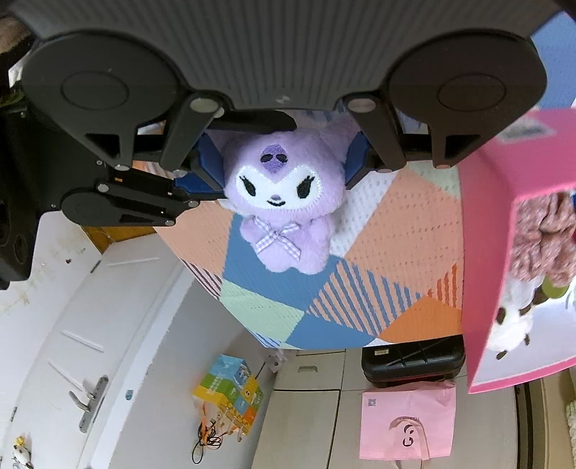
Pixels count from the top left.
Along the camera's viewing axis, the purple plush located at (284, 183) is 0.132 m out.
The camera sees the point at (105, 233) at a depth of 1.443 m.
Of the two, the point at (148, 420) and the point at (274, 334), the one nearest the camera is the point at (274, 334).
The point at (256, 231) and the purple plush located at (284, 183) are 0.039 m apart.
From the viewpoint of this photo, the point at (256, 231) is 0.160 m away.
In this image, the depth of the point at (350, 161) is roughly 0.124 m.
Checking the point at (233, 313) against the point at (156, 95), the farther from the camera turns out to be the point at (233, 313).
